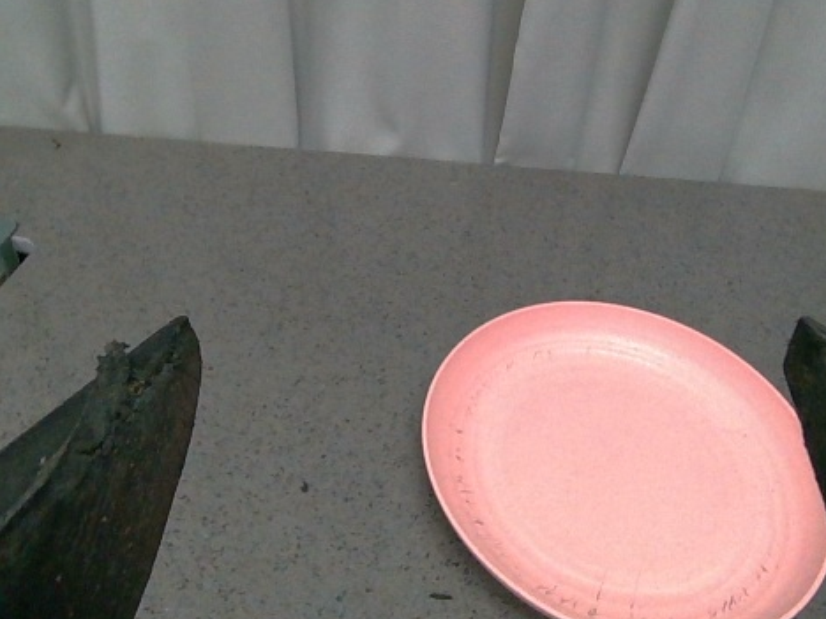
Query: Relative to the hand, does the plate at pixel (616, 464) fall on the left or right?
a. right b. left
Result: a
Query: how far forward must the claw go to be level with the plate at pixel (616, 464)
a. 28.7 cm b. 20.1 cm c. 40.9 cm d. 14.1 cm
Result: b
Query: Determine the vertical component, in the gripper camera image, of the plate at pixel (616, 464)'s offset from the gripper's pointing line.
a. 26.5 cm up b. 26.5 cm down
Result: b
